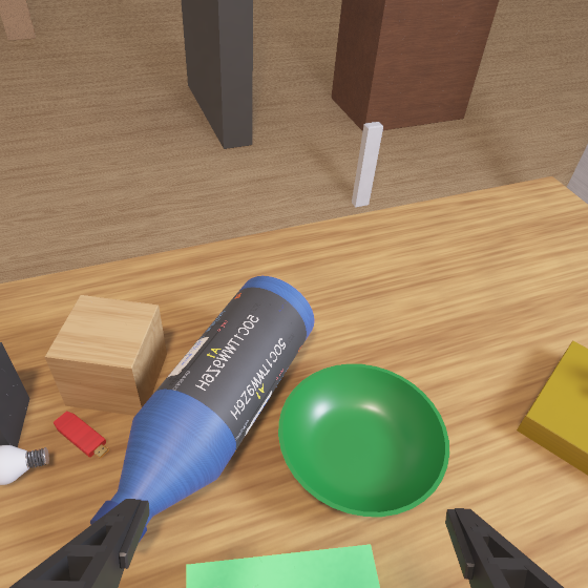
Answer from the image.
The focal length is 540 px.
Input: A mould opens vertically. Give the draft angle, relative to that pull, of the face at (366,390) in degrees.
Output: 44
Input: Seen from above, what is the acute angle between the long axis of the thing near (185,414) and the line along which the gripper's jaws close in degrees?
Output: 65
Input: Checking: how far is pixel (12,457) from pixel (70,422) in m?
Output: 0.046
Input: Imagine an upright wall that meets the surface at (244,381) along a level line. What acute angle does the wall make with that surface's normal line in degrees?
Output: 41
